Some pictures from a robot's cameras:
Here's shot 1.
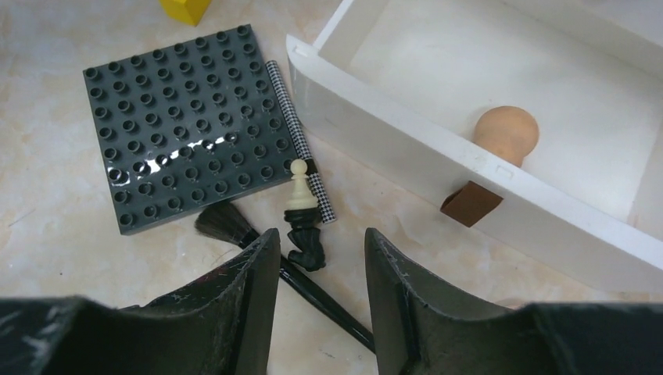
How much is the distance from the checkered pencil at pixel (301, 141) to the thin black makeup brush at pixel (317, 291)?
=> Somewhere around 10.3 centimetres.
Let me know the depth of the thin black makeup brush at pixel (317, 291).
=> Roughly 21.9 centimetres from the viewpoint.
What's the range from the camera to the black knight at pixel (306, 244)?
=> I'd say 22.0 centimetres.
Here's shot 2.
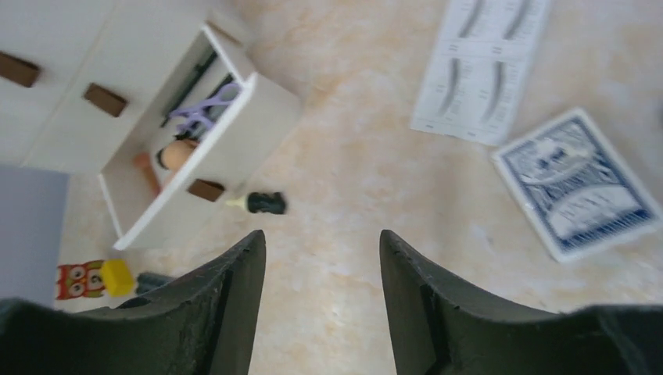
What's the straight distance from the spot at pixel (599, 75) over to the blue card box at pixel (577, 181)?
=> That's roughly 8.4 centimetres.
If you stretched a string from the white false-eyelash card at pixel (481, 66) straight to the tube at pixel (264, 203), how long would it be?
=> About 24.5 centimetres, straight-line.
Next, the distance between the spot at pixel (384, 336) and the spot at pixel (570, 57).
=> Straight line: 26.9 centimetres.
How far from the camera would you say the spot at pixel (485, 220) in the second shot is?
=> About 26.8 centimetres.
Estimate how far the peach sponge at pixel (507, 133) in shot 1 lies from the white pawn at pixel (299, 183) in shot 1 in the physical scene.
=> Somewhere around 13.2 centimetres.
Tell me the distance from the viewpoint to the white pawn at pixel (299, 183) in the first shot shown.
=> About 22.3 centimetres.
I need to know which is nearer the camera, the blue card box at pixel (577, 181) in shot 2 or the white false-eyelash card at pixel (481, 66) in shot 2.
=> The closer one is the blue card box.
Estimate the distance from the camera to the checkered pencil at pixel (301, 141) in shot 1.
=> The camera is 23.9 centimetres from the checkered pencil at pixel (301, 141) in shot 1.
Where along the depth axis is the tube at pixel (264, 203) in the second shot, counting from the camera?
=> Depth: 36.5 centimetres.
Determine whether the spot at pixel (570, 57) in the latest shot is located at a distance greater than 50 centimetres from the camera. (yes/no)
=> No.
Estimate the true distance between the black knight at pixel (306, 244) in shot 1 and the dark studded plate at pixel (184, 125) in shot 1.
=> My estimate is 12.1 centimetres.
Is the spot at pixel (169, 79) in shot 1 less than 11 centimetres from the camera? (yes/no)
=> No.
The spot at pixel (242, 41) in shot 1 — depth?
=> I'd estimate 25.7 centimetres.
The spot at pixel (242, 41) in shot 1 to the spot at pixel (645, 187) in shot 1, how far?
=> Best guess: 31.2 centimetres.
